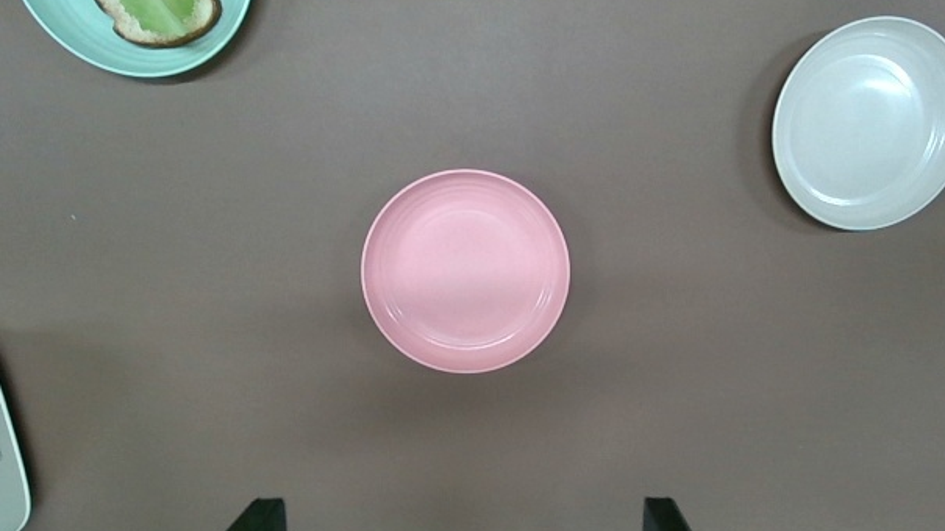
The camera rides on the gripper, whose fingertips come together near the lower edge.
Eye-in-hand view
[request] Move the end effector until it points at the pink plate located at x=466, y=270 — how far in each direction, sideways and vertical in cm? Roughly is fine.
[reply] left: 3 centimeters, then up: 4 centimeters
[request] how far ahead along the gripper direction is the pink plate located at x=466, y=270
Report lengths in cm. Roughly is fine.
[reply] 44 centimeters
